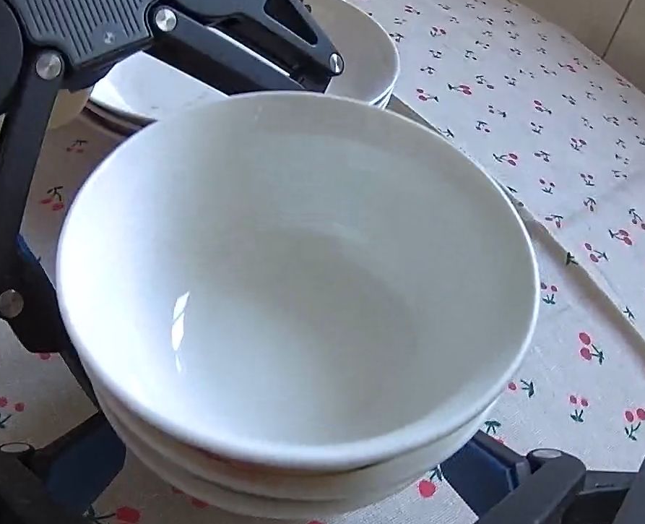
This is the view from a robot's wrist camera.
depth at pixel [169, 512] ... 15.6 cm.
camera range to pixel [473, 391] ... 10.2 cm.
depth to pixel [231, 397] ... 13.4 cm.
depth reading for pixel [615, 147] ... 35.9 cm.
pixel [547, 286] camera depth ... 25.1 cm.
